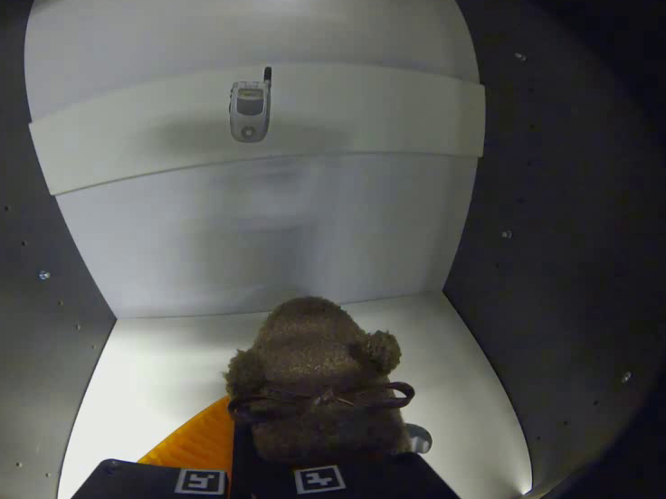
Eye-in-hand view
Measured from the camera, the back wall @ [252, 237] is 21.8 centimeters away.
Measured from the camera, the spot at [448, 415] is 17.4 centimeters away.
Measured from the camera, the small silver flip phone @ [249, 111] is 16.3 centimeters away.
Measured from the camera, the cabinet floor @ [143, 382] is 18.0 centimeters away.
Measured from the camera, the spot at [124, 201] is 17.3 centimeters away.
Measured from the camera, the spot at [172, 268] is 21.7 centimeters away.
